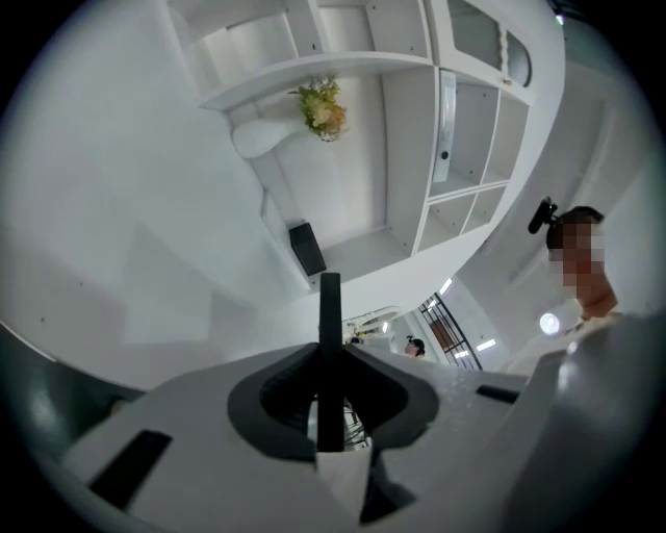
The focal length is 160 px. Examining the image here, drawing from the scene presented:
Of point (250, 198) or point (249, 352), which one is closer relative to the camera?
point (249, 352)

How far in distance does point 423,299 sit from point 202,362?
2502 millimetres

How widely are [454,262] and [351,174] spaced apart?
1.631m

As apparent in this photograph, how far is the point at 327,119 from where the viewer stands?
1.036 feet

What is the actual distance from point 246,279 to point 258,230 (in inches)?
6.52

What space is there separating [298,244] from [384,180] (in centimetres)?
47.4

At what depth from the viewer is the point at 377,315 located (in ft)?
5.950

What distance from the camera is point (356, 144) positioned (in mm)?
494

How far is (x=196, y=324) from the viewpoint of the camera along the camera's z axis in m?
0.110

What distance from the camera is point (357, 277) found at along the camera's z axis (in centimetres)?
69.3

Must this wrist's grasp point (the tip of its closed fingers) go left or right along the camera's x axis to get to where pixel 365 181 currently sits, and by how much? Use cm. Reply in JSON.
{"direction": "right", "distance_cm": 13.6}

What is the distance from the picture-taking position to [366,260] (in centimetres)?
73.4

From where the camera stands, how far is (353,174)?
1.910 feet

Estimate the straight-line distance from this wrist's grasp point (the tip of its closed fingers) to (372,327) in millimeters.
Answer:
2331

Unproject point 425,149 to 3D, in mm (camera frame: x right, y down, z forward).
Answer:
(269, -336, 355)

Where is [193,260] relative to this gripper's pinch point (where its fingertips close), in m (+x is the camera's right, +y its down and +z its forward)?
(-0.151, -0.058, 0.020)

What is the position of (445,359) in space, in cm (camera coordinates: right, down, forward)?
(283.7, 237.1, 305.8)

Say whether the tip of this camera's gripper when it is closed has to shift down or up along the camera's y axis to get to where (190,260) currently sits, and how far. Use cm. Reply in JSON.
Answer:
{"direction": "up", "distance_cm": 5.8}

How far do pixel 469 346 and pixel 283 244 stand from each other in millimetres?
5280

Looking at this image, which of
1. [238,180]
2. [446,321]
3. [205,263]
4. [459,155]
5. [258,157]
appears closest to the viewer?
[205,263]

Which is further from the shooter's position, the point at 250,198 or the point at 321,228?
the point at 321,228

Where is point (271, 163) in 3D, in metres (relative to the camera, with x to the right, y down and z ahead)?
(-0.207, -0.343, 0.458)

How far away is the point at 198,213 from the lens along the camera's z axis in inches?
6.04

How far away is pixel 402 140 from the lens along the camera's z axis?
0.422m

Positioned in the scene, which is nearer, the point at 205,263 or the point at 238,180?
the point at 205,263

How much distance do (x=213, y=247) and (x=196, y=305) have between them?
3.34 inches

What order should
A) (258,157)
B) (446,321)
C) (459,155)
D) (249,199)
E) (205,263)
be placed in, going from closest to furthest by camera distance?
(205,263) → (249,199) → (258,157) → (459,155) → (446,321)
